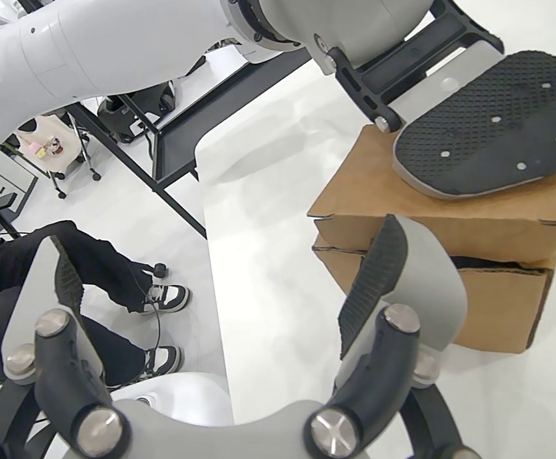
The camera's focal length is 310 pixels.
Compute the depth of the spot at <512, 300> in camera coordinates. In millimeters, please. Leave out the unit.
129
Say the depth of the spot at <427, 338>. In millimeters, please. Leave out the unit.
85
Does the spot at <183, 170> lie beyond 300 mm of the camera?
Yes.
